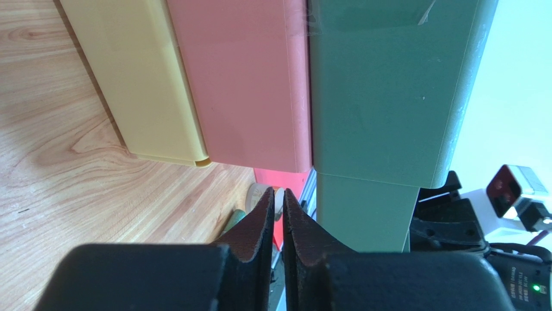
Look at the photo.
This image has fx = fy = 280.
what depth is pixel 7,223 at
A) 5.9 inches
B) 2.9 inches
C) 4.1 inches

A) 5.9 inches

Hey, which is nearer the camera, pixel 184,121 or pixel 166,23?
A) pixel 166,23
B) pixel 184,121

A) pixel 166,23

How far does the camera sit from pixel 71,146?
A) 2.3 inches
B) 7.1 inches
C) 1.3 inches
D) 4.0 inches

B) 7.1 inches

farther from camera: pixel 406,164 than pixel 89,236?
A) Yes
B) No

B) No

